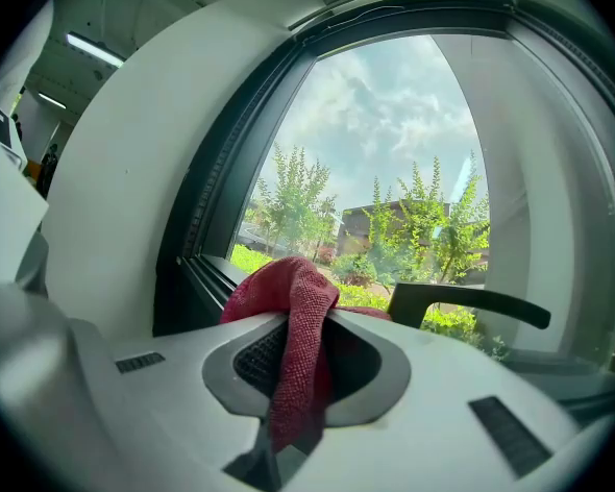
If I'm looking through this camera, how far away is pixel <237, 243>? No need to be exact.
The z-distance from the camera to pixel <237, 243> is 0.32 metres.
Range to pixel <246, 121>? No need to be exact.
Pixel <246, 121> has a depth from the camera of 0.27 metres.
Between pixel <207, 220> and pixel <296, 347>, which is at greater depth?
In this photo, of pixel <207, 220> and pixel <296, 347>, the more distant one is pixel <207, 220>.
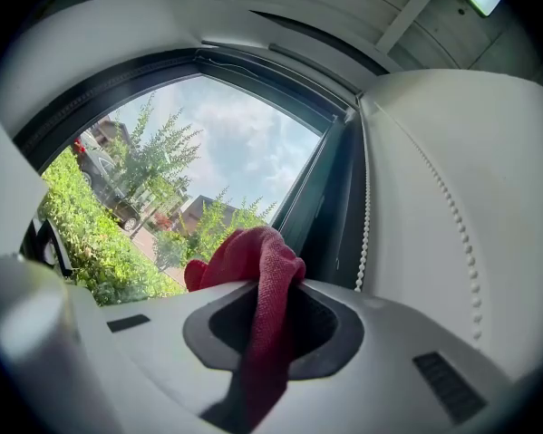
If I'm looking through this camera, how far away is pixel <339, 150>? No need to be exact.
The z-distance from the camera to pixel <339, 150> is 0.25 metres.
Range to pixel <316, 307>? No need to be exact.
Pixel <316, 307> has a depth from the camera of 0.07 metres.
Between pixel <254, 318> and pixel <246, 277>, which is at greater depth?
In this photo, of pixel <254, 318> and pixel <246, 277>, the more distant one is pixel <246, 277>.
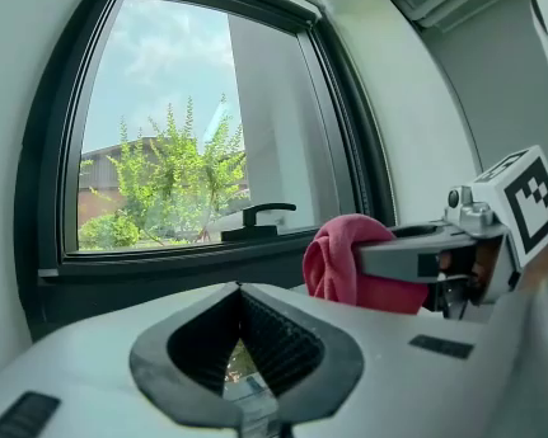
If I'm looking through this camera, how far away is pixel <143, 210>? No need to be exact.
The z-distance from the camera to pixel <143, 210> is 0.32 metres.
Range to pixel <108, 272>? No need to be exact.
Pixel <108, 272> has a depth from the camera of 0.20 metres.
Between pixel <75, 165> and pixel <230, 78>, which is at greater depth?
In this photo, of pixel <75, 165> and pixel <230, 78>, the more distant one is pixel <230, 78>.
